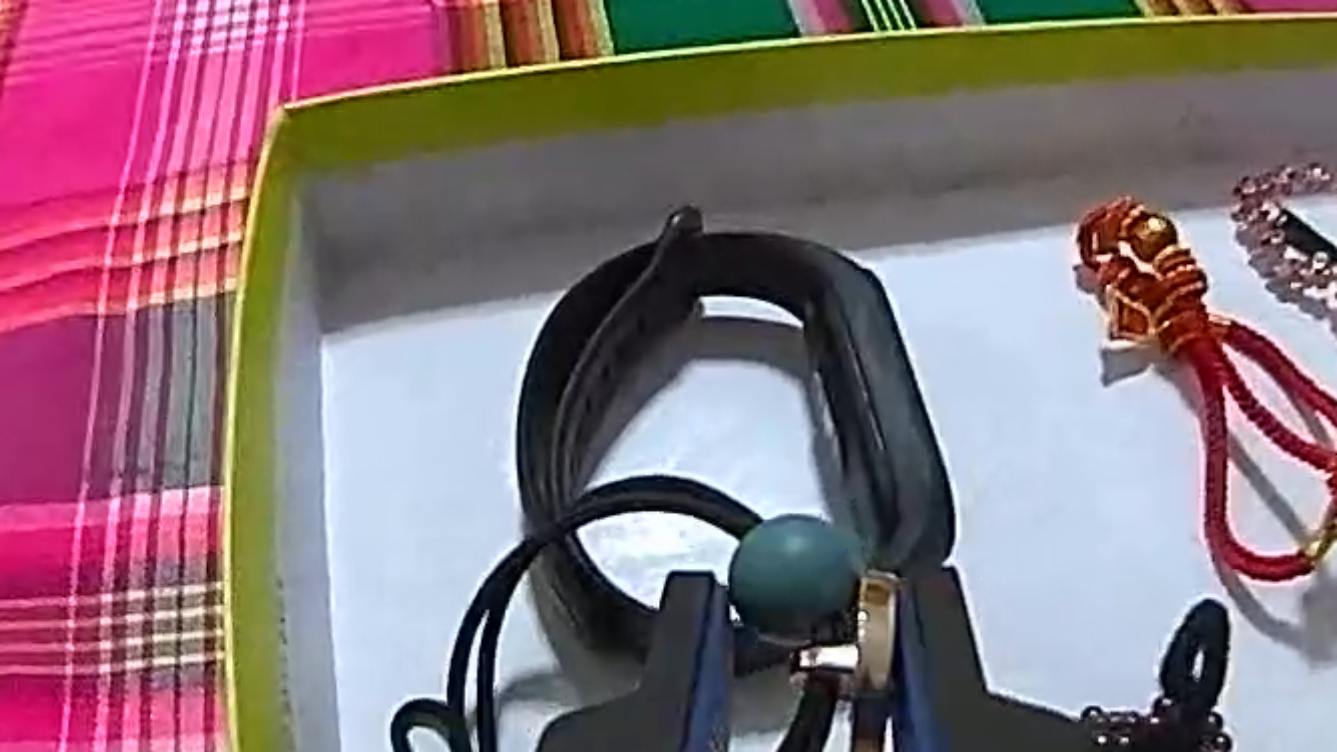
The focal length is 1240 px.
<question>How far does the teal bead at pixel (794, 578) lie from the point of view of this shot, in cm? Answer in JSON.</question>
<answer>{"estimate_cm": 12.1}</answer>
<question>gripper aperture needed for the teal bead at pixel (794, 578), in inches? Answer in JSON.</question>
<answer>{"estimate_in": 0.5}</answer>
